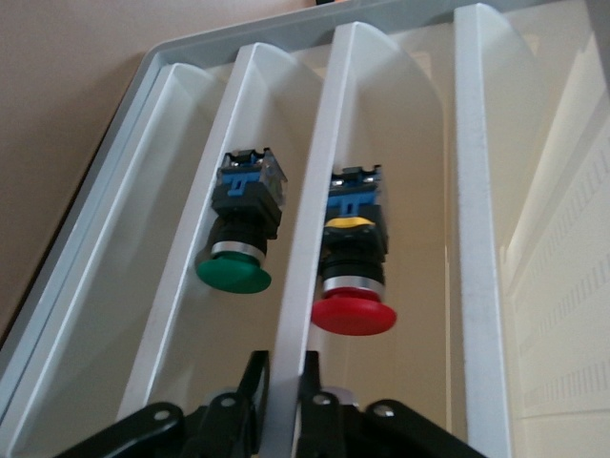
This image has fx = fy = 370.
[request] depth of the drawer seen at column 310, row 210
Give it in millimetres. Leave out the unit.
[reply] 169
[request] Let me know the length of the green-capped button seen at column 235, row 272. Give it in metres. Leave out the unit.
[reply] 0.034
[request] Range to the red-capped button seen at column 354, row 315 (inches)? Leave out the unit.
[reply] 6.0
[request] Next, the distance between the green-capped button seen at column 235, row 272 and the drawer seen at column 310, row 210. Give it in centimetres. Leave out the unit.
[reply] 4.7
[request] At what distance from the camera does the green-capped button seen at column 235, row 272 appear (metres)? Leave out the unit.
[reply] 0.178
